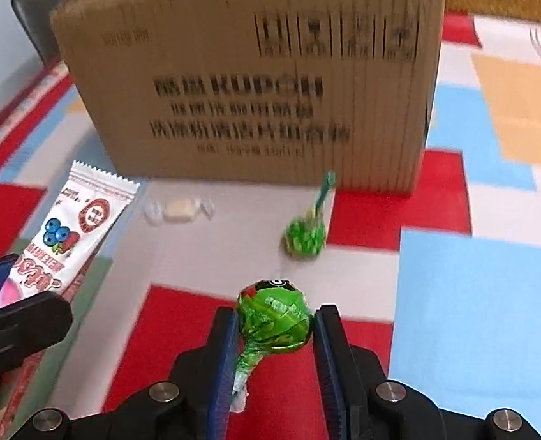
**Question:** Tell me how far into the scene the colourful patchwork cloth near (526, 219) sits, measured from the camera. Round it.
**Answer:** 0.24 m

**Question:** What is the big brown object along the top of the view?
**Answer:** It is a cardboard box.

**Question:** For this photo, is the green-wrapped lollipop near (274, 315) or the spot at pixel (235, 53) closer to the camera?
**Answer:** the green-wrapped lollipop near (274, 315)

**Question:** Give the depth of the spot at pixel (61, 14) relative to the camera. Round it.
**Answer:** 0.19 m

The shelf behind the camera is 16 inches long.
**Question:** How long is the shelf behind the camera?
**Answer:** 16 inches

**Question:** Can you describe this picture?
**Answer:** A black gripper is around a shiny green wrapped sweet on a multicoloured surface, with another green wrapped item, a small pale item and a cardboard box beyond it, and a printed packet at the left.

**Question:** How far off is the spot at pixel (150, 123) from whoever took this picture? Round it.
**Answer:** 0.25 m

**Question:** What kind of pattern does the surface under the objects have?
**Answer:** Patches of different colours

